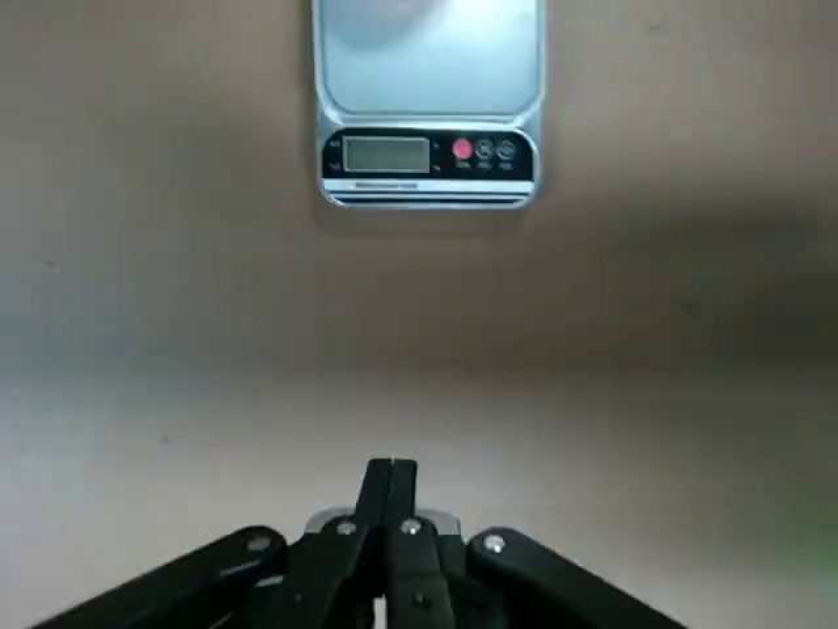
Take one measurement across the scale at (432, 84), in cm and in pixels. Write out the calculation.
True size ≈ 14.1 cm
Opposite edges: (318, 104), (541, 104)
Apparent size = 541 - 318 = 223 px
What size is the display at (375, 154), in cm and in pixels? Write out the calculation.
True size ≈ 5.5 cm
Opposite edges: (345, 154), (428, 154)
Apparent size = 428 - 345 = 83 px
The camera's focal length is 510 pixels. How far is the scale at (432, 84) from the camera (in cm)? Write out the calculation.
Depth = focal length · true size / apparent size = 510 · 14.1 / 223 = 32.2 cm
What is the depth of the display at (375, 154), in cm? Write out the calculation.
Depth = focal length · true size / apparent size = 510 · 5.5 / 83 = 33.8 cm
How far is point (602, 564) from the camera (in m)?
0.401
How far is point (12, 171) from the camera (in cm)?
33.0
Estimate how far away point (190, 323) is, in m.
0.351
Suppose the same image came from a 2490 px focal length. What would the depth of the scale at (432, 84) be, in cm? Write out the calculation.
Depth = focal length · true size / apparent size = 2490 · 14.1 / 223 = 157.4 cm
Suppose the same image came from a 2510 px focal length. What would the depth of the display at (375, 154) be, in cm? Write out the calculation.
Depth = focal length · true size / apparent size = 2510 · 5.5 / 83 = 166.3 cm
